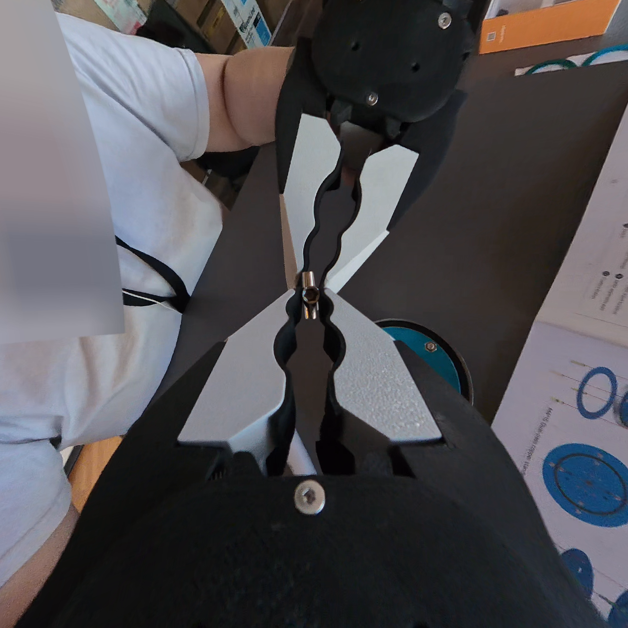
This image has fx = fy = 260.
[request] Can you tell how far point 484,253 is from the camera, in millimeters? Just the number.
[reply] 203
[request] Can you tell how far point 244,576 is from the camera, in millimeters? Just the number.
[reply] 41
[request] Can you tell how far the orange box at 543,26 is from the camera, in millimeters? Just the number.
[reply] 703
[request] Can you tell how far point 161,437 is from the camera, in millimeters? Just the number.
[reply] 65
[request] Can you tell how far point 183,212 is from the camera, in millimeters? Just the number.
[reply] 310
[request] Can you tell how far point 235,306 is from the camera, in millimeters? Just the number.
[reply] 294
